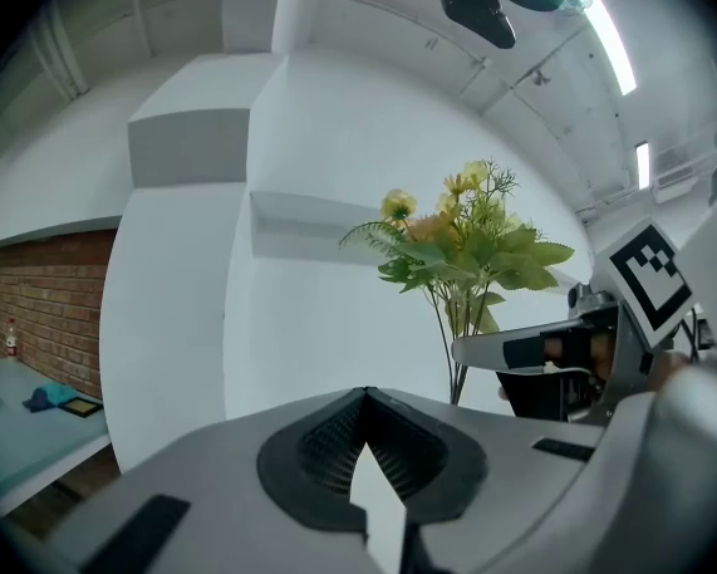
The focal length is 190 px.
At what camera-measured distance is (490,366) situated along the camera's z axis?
4.78 inches

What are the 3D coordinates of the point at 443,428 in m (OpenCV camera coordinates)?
(0.032, 0.052, 0.056)

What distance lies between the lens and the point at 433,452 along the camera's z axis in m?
0.052

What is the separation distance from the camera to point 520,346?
4.29 inches

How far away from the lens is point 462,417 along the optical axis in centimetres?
6.0

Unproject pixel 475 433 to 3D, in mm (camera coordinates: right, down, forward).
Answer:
(43, 53, 51)

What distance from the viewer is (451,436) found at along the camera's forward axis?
0.052 metres

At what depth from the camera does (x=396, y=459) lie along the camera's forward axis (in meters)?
0.069

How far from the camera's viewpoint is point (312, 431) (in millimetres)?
59

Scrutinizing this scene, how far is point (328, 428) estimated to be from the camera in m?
0.065

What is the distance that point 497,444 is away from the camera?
0.141ft
